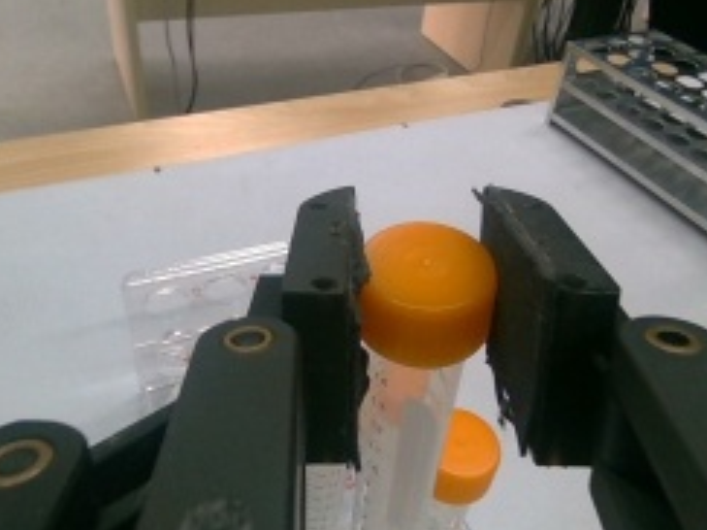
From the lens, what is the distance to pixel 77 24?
223.1cm

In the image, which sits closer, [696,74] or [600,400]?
[600,400]

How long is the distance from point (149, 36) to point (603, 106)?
139.1 cm

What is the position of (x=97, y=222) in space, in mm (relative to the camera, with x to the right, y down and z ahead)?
(-158, -26, 387)

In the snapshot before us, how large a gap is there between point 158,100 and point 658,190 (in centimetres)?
159.5

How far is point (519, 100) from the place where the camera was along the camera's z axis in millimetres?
601

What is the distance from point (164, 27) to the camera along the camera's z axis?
1.542 m

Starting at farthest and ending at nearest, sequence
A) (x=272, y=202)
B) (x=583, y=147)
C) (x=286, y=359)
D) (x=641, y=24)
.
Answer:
(x=641, y=24)
(x=583, y=147)
(x=272, y=202)
(x=286, y=359)

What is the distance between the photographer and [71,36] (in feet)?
7.079

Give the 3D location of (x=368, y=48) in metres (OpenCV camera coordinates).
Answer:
(0.053, -0.794, 2.275)

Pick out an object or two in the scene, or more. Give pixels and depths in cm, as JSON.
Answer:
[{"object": "centrifuge tube", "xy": [429, 292], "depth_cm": 9.6}]

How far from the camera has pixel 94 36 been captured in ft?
7.135

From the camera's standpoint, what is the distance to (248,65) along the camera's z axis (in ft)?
6.803

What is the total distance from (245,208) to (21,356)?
0.160m

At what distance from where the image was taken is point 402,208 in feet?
1.406

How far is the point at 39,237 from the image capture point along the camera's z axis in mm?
374

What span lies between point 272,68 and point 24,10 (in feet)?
3.346
